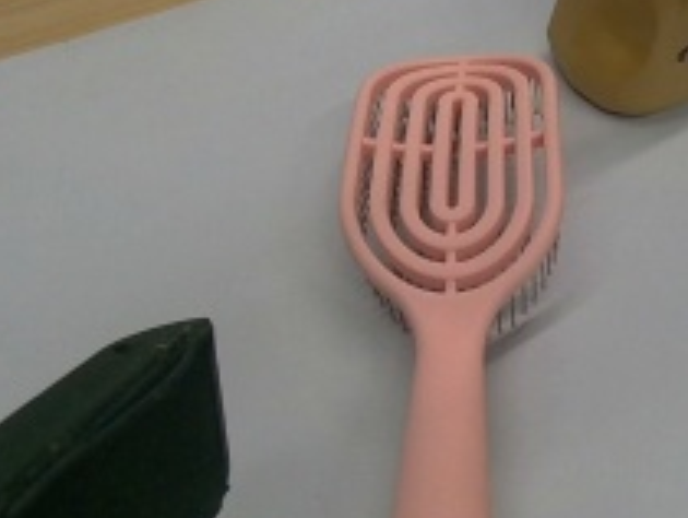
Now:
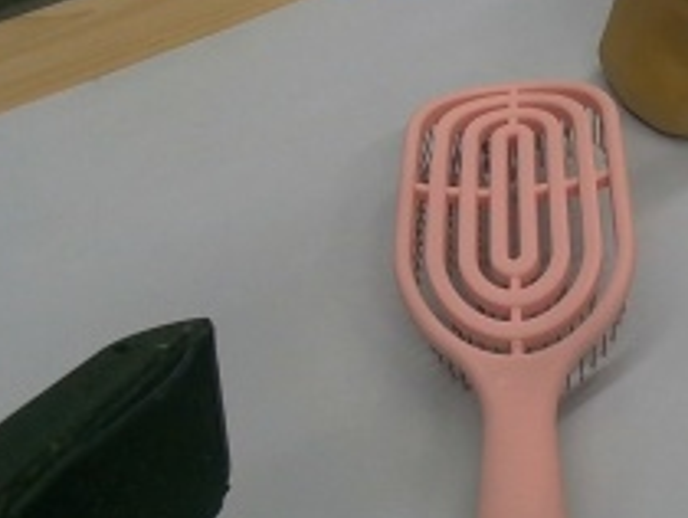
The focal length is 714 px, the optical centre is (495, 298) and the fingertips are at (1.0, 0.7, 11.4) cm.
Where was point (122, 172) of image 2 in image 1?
[87, 127]
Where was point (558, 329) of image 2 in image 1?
[490, 270]
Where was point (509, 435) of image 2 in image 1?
[437, 368]
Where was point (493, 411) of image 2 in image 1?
[424, 346]
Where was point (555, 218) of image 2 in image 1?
[492, 172]
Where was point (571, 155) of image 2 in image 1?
[511, 118]
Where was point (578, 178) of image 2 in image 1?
[515, 138]
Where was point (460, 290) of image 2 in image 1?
[401, 235]
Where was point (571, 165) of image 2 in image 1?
[510, 126]
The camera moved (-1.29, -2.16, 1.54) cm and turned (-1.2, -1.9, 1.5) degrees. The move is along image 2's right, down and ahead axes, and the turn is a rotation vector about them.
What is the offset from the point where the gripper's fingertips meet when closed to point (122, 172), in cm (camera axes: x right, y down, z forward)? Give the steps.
Match in image 1: (87, 127)
Lens distortion: small
Corrected for the turn = (87, 127) rotated by (1.2, 1.9, -1.5) degrees = (111, 125)
Disparity in y = 125 - 172 = -47 px
Pixels from centre = 125 - 298 = -173 px
Depth = (focal length · move down - pixels from centre · move ahead) / disparity = (714 · (-2.16) - (-173) · 1.54) / (-47) = (-1542.24 - (-266.42)) / (-47) = -1275.82 / (-47) = 27.1 cm
Right of the camera = (x - centre x) · depth / focal length = (122 - 495) · 27.1 / 714 = -14.2 cm
Down from the camera = (y - centre y) · depth / focal length = (172 - 298) · 27.1 / 714 = -4.8 cm
Offset = (right, down, depth) - fingertips = (-14.2, -4.8, 27.1) - (1.0, 0.7, 11.4) = (-15.2, -5.5, 15.7) cm
Is that point where the fingertips would close? no
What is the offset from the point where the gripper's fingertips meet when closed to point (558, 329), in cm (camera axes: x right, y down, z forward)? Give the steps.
Match in image 1: (490, 270)
Lens distortion: small
Corrected for the turn = (490, 270) rotated by (1.2, 1.9, -1.5) degrees = (513, 255)
Disparity in y = 255 - 329 = -74 px
Pixels from centre = 255 - 298 = -43 px
Depth = (focal length · move down - pixels from centre · move ahead) / disparity = (714 · (-2.16) - (-43) · 1.54) / (-74) = (-1542.24 - (-66.22)) / (-74) = -1476.02 / (-74) = 19.9 cm
Right of the camera = (x - centre x) · depth / focal length = (558 - 495) · 19.9 / 714 = 1.8 cm
Down from the camera = (y - centre y) · depth / focal length = (329 - 298) · 19.9 / 714 = 0.9 cm
Offset = (right, down, depth) - fingertips = (1.8, 0.9, 19.9) - (1.0, 0.7, 11.4) = (0.8, 0.2, 8.5) cm
Is that point where the fingertips would close? no
